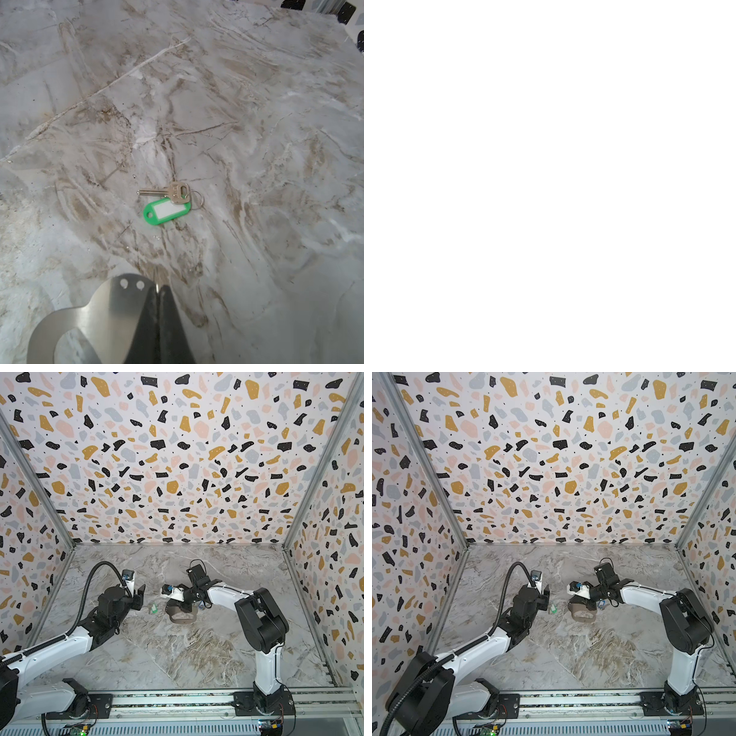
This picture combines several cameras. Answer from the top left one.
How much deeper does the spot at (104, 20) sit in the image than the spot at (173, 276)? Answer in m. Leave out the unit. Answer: 0.146
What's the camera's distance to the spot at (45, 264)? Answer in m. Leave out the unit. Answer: 0.158
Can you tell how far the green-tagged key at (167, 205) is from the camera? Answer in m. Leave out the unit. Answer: 0.204
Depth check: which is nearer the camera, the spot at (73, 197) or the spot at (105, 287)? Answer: spot at (105, 287)
